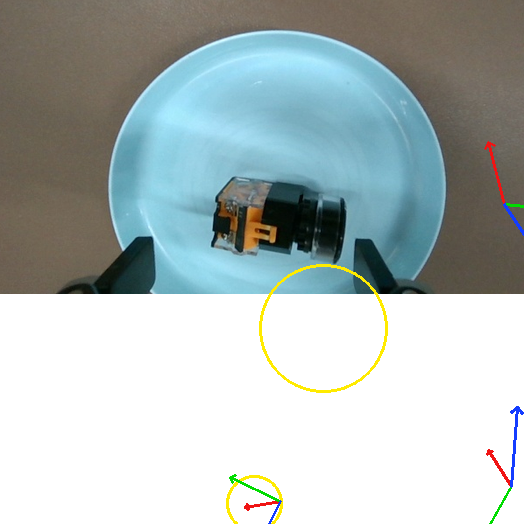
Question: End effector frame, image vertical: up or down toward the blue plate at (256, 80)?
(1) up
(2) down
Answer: (1) up

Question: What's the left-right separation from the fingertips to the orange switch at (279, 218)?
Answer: right: 13 millimetres

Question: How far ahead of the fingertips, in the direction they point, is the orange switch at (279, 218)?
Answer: 7 millimetres

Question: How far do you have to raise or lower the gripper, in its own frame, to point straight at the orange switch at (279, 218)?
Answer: up: 17 millimetres

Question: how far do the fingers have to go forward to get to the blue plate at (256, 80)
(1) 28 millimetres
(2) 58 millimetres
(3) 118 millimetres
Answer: (1) 28 millimetres

